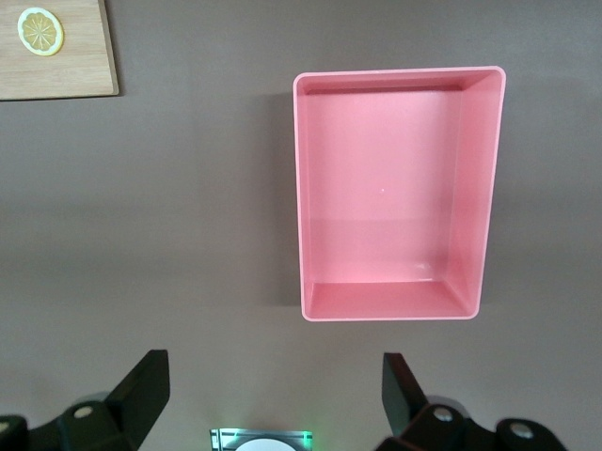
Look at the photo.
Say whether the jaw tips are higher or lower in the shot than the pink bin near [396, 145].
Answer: lower
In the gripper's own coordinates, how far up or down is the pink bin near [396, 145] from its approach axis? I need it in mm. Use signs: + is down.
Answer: -135
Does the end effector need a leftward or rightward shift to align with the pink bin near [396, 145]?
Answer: right
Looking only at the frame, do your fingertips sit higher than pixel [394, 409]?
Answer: yes
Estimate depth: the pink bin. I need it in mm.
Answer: 527
